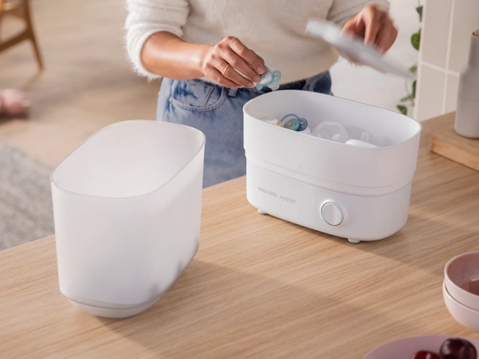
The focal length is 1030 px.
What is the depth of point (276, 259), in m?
1.499
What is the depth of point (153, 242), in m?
1.341
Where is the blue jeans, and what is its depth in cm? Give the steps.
Location: (219, 118)
Endpoints: (158, 120), (330, 92)
Apparent size = sqrt((330 - 158)^2 + (120 - 92)^2) = 174 px
Actual size ≈ 32.4 cm
Depth = focal length * actual size / apparent size = 1030 * 32.4 / 174 = 191.8 cm
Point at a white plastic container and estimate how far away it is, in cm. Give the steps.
Location: (128, 214)
Endpoints: (95, 314), (158, 122)
Apparent size = sqrt((158 - 95)^2 + (314 - 122)^2) = 202 px
Actual size ≈ 26.8 cm
Depth = focal length * actual size / apparent size = 1030 * 26.8 / 202 = 136.7 cm
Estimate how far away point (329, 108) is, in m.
1.612
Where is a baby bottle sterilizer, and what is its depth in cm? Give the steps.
Location: (331, 164)
Endpoints: (245, 135), (410, 190)
Apparent size = sqrt((410 - 245)^2 + (190 - 135)^2) = 174 px
Actual size ≈ 25.7 cm
Depth = focal length * actual size / apparent size = 1030 * 25.7 / 174 = 152.1 cm
